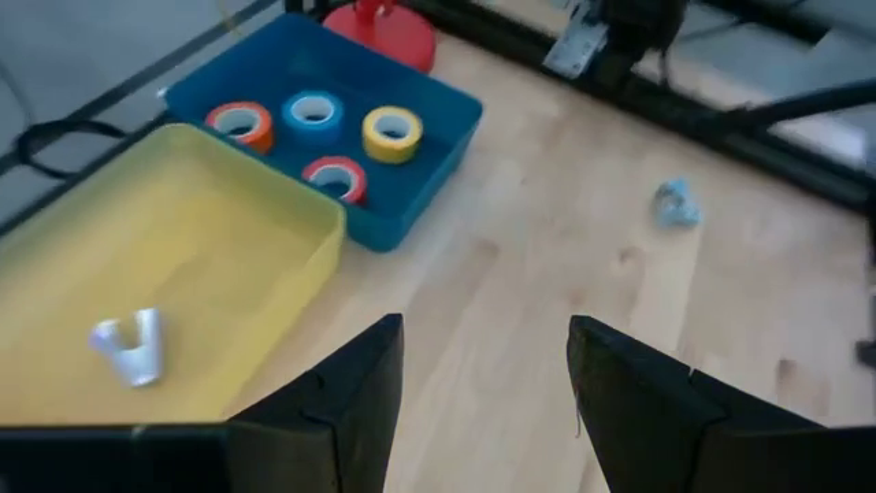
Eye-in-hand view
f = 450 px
Which way should the gripper drift, left or right, to bump into the blue bin at (x=293, y=59)?
(A) right (B) left
Answer: B
Mirror this picture across its vertical midline: is the yellow bin at (x=189, y=234) now right or left of centre?
(A) left (B) right
Answer: B
